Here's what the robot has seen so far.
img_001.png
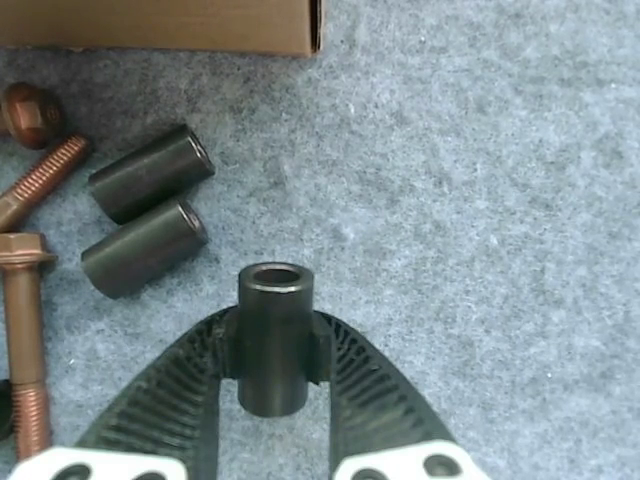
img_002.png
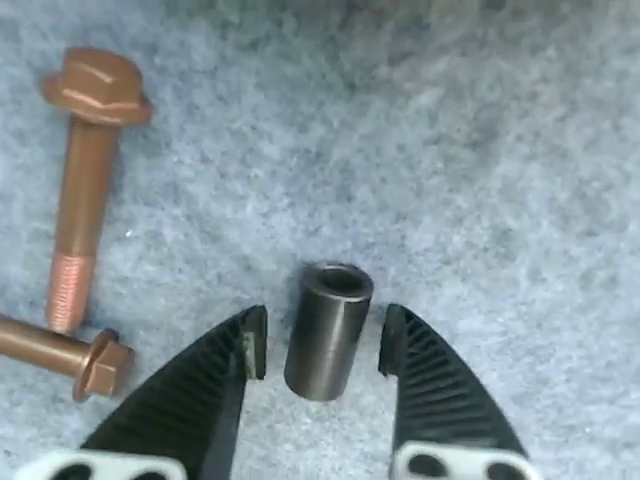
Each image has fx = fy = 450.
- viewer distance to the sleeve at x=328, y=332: 4.2 inches
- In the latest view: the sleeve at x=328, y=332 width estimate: 0.6 inches
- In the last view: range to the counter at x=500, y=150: 4.1 inches
